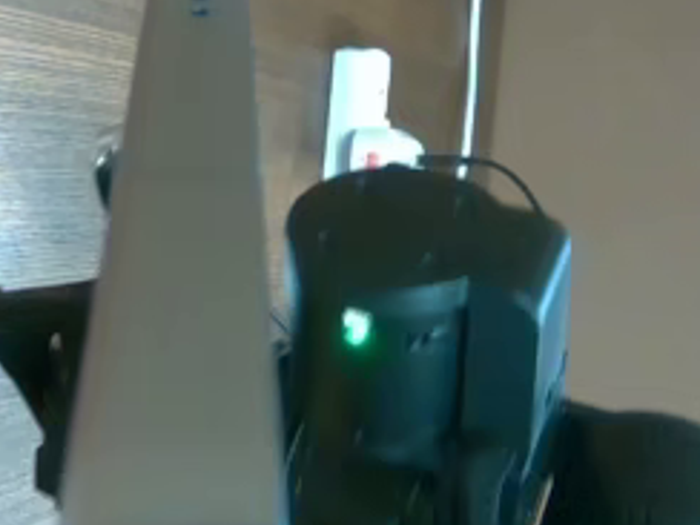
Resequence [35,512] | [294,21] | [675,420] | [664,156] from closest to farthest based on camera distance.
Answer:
1. [675,420]
2. [35,512]
3. [294,21]
4. [664,156]

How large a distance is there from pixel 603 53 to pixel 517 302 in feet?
2.73

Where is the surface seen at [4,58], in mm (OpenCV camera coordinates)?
(-144, -85, 369)

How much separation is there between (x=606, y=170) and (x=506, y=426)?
80.3cm

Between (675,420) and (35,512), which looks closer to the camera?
(675,420)

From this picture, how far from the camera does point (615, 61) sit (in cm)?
99.4

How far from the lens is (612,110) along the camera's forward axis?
99.9cm

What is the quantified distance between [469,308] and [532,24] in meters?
0.85

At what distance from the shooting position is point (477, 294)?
22.7 cm

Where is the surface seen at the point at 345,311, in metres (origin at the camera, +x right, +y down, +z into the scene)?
(-0.002, 0.012, 0.228)

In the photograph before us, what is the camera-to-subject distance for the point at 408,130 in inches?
31.94

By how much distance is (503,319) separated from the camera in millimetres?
227

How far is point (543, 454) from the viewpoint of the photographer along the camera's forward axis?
0.28m

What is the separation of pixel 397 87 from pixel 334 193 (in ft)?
1.75

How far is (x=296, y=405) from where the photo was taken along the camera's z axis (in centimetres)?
26.1

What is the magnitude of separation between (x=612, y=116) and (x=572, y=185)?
0.261ft

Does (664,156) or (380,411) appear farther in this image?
(664,156)

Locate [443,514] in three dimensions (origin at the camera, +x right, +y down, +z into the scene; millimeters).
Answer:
(25, 69, 263)

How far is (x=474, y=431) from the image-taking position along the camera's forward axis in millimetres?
249

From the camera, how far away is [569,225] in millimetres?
1022

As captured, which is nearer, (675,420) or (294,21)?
(675,420)

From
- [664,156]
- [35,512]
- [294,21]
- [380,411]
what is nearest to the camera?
[380,411]

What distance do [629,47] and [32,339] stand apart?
79.0 cm
